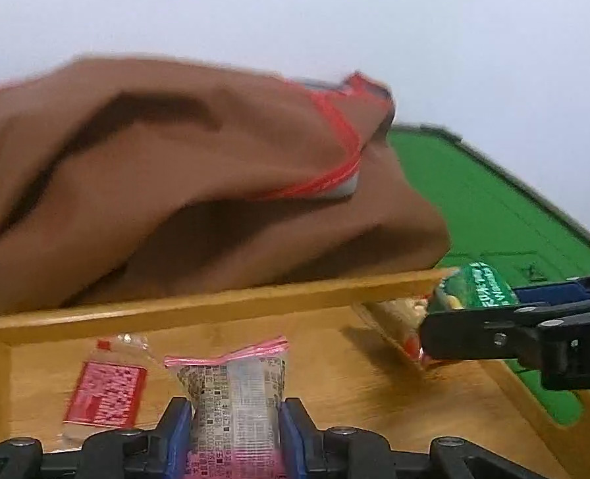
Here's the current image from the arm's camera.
the pink-wrapped snack located at (236, 403) / the bamboo tray located at (189, 307) distance: 0.160 m
the bamboo tray located at (189, 307) distance from lens: 0.295 m
distance camera to the pink-wrapped snack located at (236, 403): 0.142 m
the spot at (241, 440)-to-spot at (434, 10) depth gap: 0.655 m
